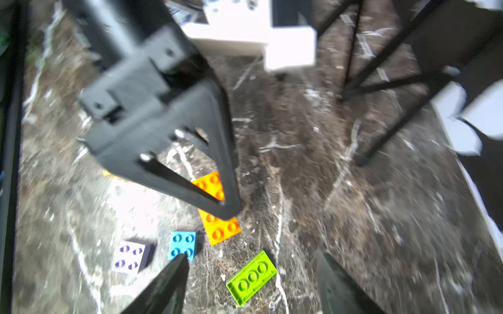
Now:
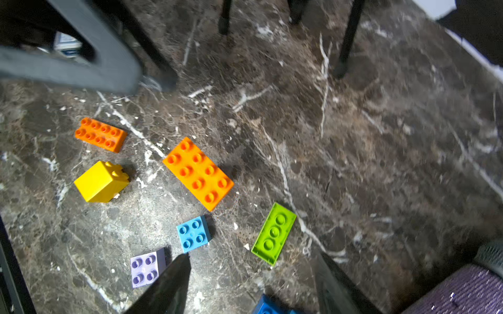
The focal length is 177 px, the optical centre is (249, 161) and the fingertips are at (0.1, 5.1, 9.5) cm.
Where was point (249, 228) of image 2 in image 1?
[231, 262]
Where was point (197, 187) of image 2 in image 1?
[210, 221]
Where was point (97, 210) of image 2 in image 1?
[107, 182]
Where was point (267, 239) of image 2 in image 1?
[243, 280]
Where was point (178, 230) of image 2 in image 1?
[172, 236]
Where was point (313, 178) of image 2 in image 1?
[303, 243]
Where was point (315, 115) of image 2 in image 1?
[326, 188]
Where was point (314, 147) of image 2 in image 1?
[314, 216]
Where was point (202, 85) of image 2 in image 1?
[242, 115]
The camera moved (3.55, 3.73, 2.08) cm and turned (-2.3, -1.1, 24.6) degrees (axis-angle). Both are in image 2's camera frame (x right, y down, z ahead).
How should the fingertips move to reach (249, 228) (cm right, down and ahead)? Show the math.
Same point in image 1: (231, 262)
Lens distortion: small, but non-square pixels can throw off triangulation
Estimated depth: about 23.6 cm
Right of the camera: about 0.0 cm
Down from the camera: about 8.4 cm
From the fingertips = (right, down, depth) - fingertips = (0.0, 8.4, 23.6) - (0.1, 5.1, 9.5) = (-0.1, 3.3, 14.1) cm
Between the fingers? no
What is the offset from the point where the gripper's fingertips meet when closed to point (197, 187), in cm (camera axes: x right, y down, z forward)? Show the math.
Same point in image 1: (210, 221)
Lens distortion: small
With the camera's turn undone = (210, 221) rotated by (2.3, 1.1, -24.6) degrees = (240, 223)
Disparity in x = 240 - 197 = 43 px
Pixels from centre = 240 - 249 = -9 px
Depth = (focal length * move right - pixels from centre * move ahead) / disparity = (177 * 3.55 - (-9) * 2.08) / 43 = (628.35 - (-18.72)) / 43 = 647.07 / 43 = 15.0 cm
Right of the camera = (x - centre x) * depth / focal length = (197 - 249) * 15.0 / 177 = -4.4 cm
Down from the camera = (y - centre y) * depth / focal length = (187 - 161) * 15.0 / 177 = 2.2 cm
From the fingertips = (right, down, depth) - fingertips = (-4.4, 2.2, 15.0) - (0.1, 5.1, 9.5) = (-4.5, -2.9, 5.5) cm
Between the fingers? no
